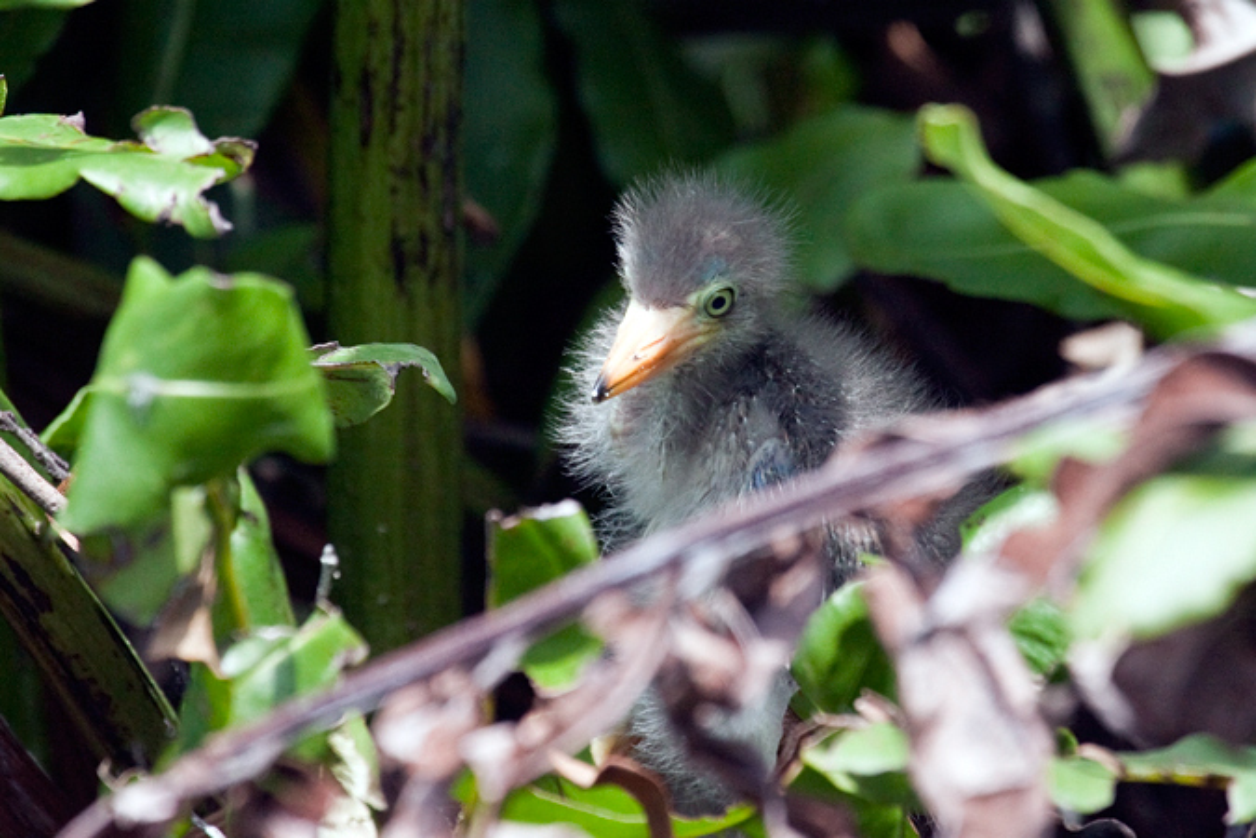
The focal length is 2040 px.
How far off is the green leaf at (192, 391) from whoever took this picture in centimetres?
I'd say 27.2 cm.
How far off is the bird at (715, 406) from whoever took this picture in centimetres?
I'd say 39.8 cm.
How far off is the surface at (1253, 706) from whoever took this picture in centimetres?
I'd say 27.8 cm.
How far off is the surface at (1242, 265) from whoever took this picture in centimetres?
I'd say 33.8 cm.
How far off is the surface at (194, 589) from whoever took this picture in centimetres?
I'd say 28.5 cm.
